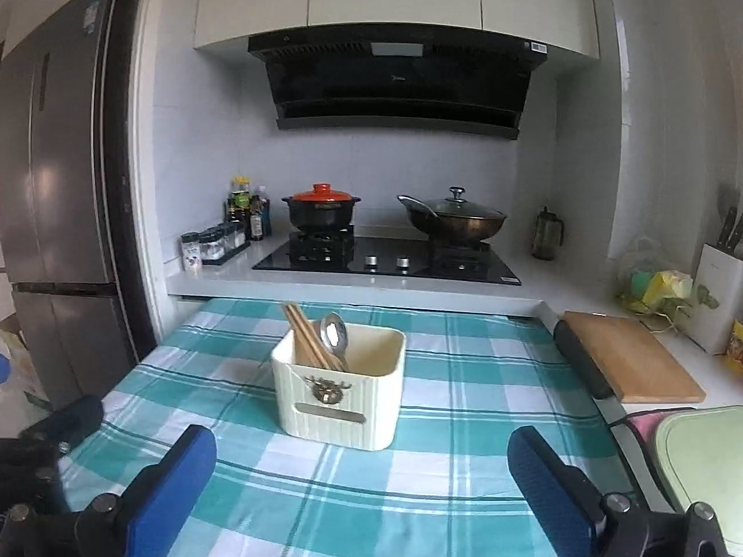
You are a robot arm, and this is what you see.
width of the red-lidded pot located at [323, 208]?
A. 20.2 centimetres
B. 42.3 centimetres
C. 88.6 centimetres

A.

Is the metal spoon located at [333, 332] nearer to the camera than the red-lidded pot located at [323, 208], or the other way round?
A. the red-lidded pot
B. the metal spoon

B.

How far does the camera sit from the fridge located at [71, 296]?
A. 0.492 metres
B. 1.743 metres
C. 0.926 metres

C.

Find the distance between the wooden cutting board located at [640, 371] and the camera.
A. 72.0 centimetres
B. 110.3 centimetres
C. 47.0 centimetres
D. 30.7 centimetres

C.

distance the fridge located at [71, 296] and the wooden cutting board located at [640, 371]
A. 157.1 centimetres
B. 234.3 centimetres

A.

